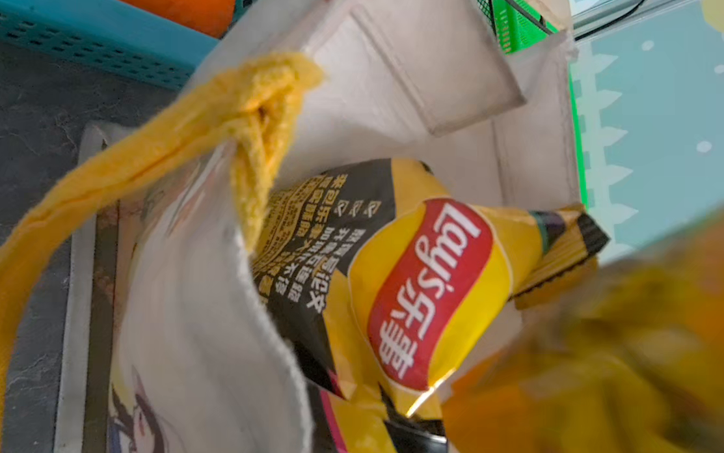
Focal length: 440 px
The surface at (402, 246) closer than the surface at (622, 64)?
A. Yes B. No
A
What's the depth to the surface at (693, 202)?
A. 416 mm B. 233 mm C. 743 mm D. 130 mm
C
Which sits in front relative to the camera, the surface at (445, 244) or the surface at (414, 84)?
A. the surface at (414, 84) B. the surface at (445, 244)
B
